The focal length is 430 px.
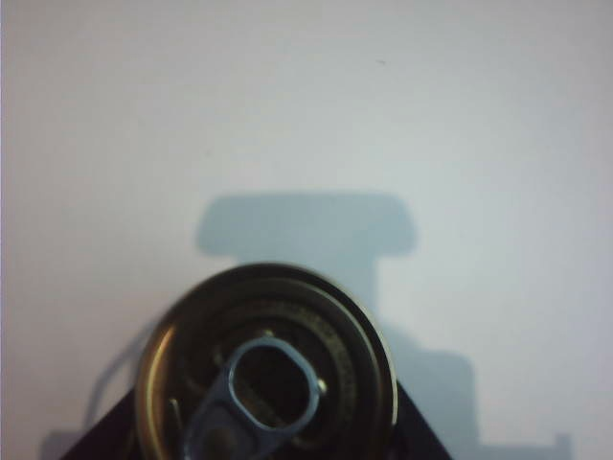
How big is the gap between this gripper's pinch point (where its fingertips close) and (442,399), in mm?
77

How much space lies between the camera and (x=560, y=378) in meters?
0.146

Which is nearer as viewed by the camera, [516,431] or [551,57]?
[516,431]

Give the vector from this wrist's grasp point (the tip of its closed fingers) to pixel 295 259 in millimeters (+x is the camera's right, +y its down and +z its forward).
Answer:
(3, -26, 67)

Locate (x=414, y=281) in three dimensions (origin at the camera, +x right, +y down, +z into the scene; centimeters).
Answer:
(3.7, 1.9, 15.7)

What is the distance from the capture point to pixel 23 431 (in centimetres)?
15.6

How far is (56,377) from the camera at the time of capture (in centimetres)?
16.0

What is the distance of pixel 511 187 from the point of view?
0.535 feet

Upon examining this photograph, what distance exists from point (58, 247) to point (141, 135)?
0.055 meters

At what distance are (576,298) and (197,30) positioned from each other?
0.183 metres

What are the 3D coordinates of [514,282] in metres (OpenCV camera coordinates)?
(0.072, 0.019, 0.155)

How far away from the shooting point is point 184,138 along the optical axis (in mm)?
178

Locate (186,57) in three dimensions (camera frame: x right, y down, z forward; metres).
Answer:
(-0.054, -0.073, 0.187)

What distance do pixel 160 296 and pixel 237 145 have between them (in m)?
0.066

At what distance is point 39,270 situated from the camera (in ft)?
0.557

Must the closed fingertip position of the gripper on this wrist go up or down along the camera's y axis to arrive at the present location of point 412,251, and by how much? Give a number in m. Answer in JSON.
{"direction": "up", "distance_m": 0.029}

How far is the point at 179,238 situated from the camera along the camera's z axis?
0.552ft

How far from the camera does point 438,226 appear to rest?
0.162m

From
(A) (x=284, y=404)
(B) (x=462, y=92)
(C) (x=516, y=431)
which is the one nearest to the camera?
(A) (x=284, y=404)

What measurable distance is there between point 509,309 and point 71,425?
0.160 m

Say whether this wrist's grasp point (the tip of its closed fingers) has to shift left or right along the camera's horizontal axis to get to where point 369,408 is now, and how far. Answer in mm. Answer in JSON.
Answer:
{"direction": "right", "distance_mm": 20}

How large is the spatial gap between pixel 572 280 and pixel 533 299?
0.016m

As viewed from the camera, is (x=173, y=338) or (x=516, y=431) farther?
(x=516, y=431)

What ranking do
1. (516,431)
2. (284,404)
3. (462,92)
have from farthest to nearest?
(462,92), (516,431), (284,404)

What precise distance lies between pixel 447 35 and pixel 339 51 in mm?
45

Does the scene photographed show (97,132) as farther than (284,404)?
Yes

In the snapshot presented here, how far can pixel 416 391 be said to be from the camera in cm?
14.9
